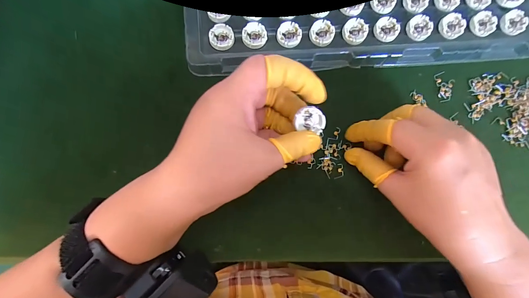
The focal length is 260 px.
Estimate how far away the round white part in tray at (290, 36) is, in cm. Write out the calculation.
Edge pixels: (289, 21), (289, 48)
Physical span ≈ 2.5 cm
Span in the image = 48 - 21 = 27 px
Depth = focal length × physical span / span in the image = 260 × 2.5 / 27 = 24.1 cm
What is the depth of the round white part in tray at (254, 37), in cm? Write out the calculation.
Edge pixels: (254, 21), (254, 49)
Physical span ≈ 2.6 cm
Span in the image = 49 - 21 = 28 px
Depth = focal length × physical span / span in the image = 260 × 2.6 / 28 = 24.1 cm
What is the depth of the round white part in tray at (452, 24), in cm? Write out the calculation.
Edge pixels: (438, 25), (466, 25)
Physical span ≈ 2.7 cm
Span in the image = 466 - 438 = 28 px
Depth = focal length × physical span / span in the image = 260 × 2.7 / 28 = 25.1 cm
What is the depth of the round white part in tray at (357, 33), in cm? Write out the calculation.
Edge pixels: (355, 17), (355, 45)
Physical span ≈ 2.6 cm
Span in the image = 45 - 17 = 28 px
Depth = focal length × physical span / span in the image = 260 × 2.6 / 28 = 24.1 cm
